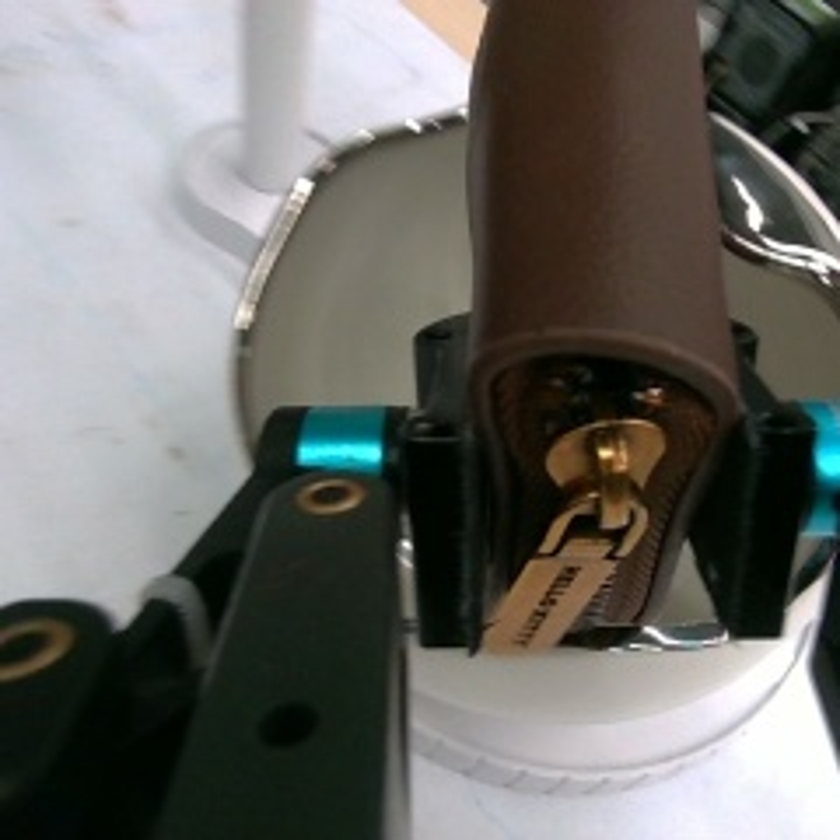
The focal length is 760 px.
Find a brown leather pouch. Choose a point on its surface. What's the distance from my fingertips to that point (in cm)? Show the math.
Where the fingertips would meet: at (577, 463), depth ~ 11.2 cm
Brown leather pouch: at (603, 348), depth ~ 8.4 cm
Forward = object depth - fingertip depth = 8.4 - 11.2 = -2.8 cm
Right of the fingertips ~ 0.1 cm
Down from the fingertips ~ -1.4 cm
Total distance = sqrt(forward**2 + right**2 + down**2) = sqrt((-2.8)**2 + 0.1**2 + (-1.4)**2) = 3.1 cm
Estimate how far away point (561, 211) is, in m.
0.09
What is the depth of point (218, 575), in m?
0.08
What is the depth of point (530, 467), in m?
0.09
